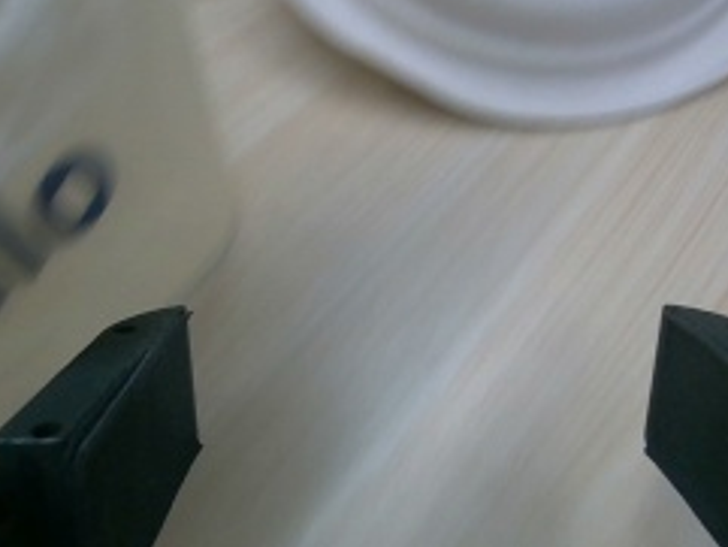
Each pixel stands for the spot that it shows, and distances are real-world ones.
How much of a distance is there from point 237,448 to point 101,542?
0.232ft

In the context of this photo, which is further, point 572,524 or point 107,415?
point 572,524

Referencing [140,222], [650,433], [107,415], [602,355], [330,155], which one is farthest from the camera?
[330,155]

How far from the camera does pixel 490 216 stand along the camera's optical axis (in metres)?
0.163

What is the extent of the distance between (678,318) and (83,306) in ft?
0.322

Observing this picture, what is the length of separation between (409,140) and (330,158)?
0.022 m

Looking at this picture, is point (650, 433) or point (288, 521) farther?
point (288, 521)

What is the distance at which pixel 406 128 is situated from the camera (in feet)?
0.596

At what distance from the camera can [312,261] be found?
15.8cm

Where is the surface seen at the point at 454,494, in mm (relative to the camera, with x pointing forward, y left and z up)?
(125, -18, -43)

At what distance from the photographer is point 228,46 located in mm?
206

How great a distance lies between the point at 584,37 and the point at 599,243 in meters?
0.077

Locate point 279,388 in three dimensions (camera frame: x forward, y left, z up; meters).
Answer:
(0.140, 0.018, -0.025)

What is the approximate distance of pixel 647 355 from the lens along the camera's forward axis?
0.460 feet

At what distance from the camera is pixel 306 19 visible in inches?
8.31

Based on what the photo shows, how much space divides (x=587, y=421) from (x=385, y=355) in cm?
4.4

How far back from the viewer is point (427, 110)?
0.186 m

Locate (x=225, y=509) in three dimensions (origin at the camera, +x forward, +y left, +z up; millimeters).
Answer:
(126, 27, -46)

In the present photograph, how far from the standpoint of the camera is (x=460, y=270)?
0.508ft

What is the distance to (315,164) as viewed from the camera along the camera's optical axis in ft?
0.577

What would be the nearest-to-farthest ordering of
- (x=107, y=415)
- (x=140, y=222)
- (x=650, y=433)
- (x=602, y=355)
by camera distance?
(x=107, y=415), (x=650, y=433), (x=140, y=222), (x=602, y=355)

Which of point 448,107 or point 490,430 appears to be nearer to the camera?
point 490,430

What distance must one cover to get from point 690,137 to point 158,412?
15.9 cm
